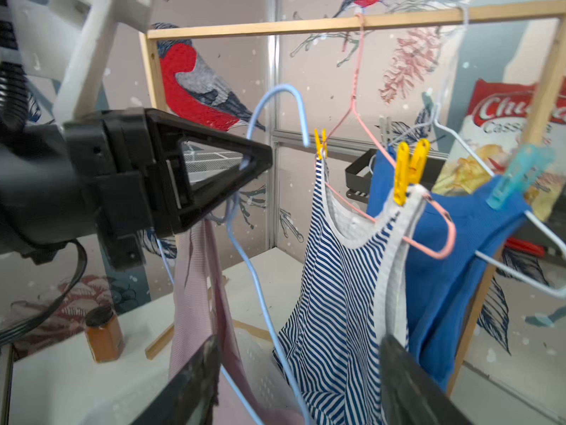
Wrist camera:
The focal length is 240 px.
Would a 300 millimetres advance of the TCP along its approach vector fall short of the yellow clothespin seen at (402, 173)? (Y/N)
N
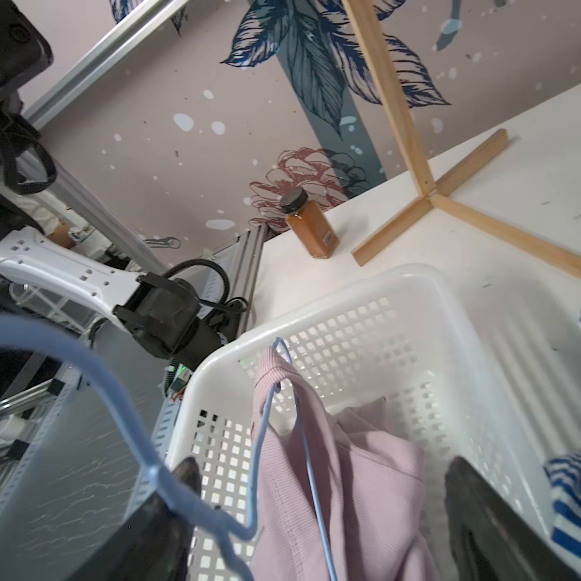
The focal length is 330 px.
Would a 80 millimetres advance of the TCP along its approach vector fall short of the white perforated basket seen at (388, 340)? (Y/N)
Y
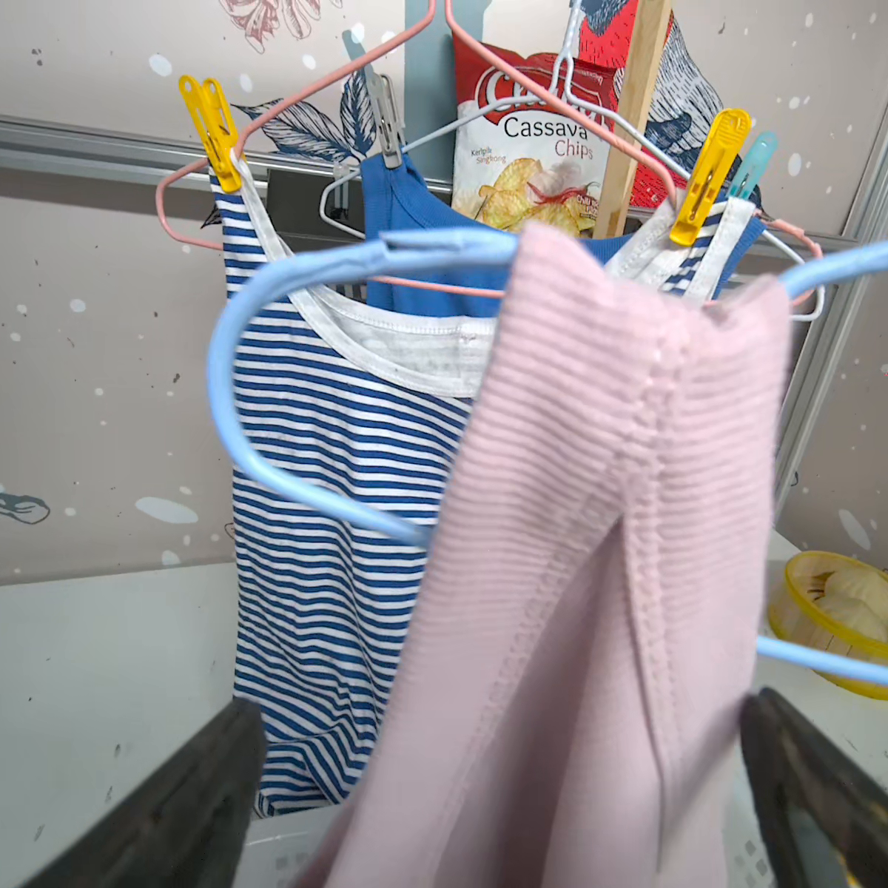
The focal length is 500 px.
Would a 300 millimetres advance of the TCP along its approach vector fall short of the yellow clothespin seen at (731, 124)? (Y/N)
N
